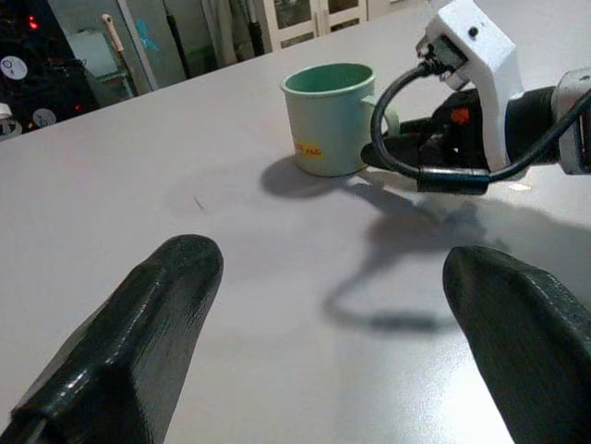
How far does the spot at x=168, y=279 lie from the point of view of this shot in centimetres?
7.2 cm.
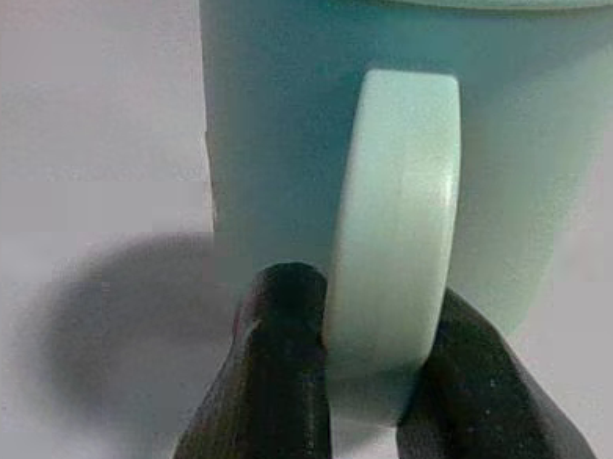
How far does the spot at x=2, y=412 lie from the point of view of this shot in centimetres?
15.6 cm.
